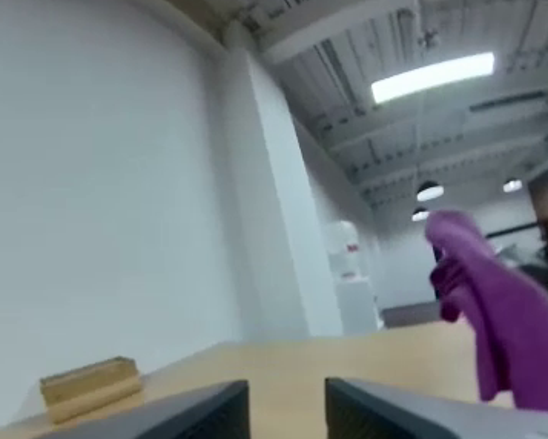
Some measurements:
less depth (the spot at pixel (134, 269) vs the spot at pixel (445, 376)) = spot at pixel (445, 376)
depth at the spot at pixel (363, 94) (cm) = 253
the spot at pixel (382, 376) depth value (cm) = 29
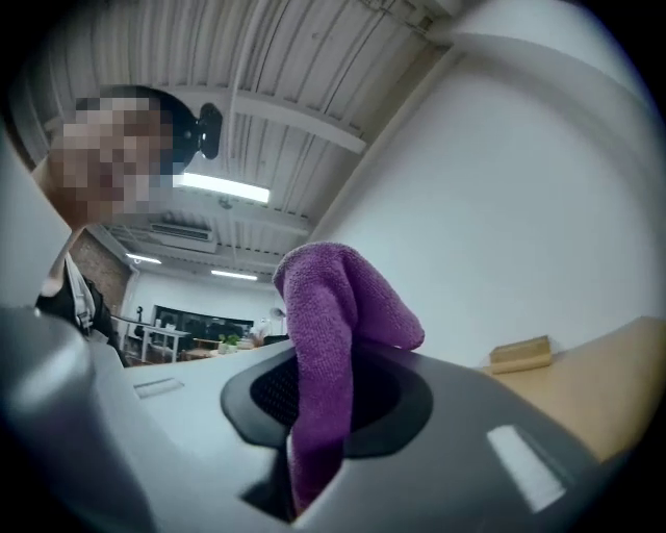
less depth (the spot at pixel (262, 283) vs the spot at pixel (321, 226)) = spot at pixel (321, 226)
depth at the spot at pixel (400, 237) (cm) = 104
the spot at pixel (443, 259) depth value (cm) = 73
